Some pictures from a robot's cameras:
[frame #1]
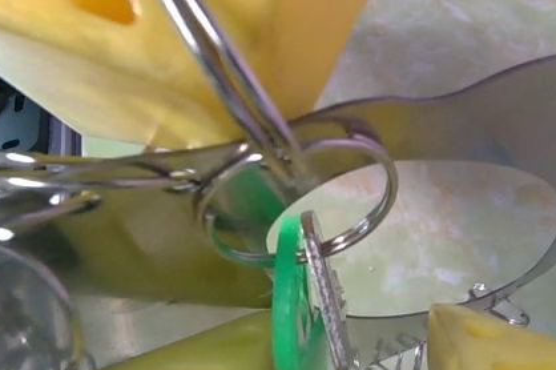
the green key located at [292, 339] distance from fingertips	23 millimetres
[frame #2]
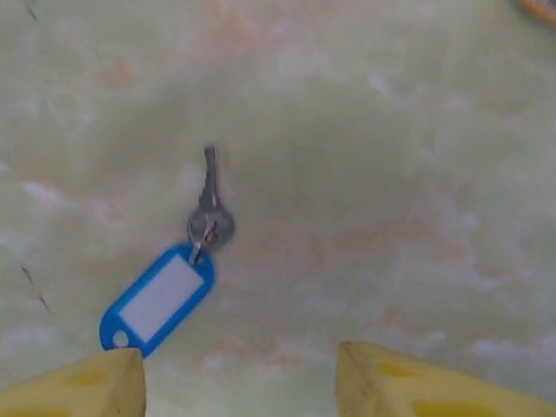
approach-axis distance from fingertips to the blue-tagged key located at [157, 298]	85 millimetres
